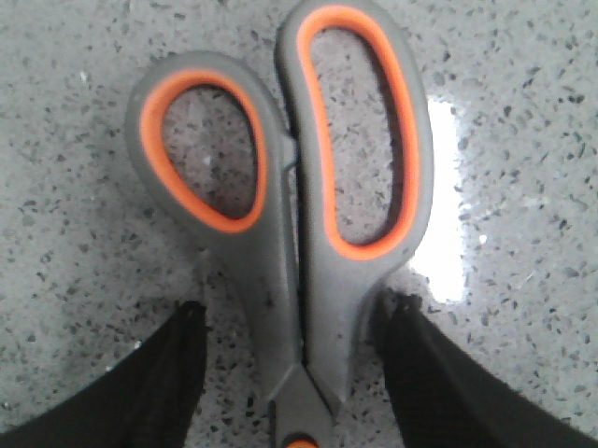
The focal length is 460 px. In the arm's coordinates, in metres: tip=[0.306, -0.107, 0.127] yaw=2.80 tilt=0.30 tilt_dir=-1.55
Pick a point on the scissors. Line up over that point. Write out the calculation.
Scissors: at (304, 359)
Spot straight below the gripper: (300, 327)
Error right in the image ≈ 0.002 m
Error up in the image ≈ -0.009 m
Image right, in the arm's axes = (cos(yaw), sin(yaw)) = (cos(2.80), sin(2.80)) = (-0.942, 0.335)
Image up, in the arm's axes = (-sin(yaw), cos(yaw)) = (-0.335, -0.942)
Move = error right × image right + error up × image up = 0.002 × (-0.942, 0.335) + (-0.009) × (-0.335, -0.942) = (0.001, 0.009) m
Goal = tip + move = (0.306, -0.107) + (0.001, 0.009) = (0.307, -0.098) m
Length of the move = √(0.001² + 0.009²) = 0.009 m
Lined up already (within 0.02 m)? 0.009 < 0.02, so yes
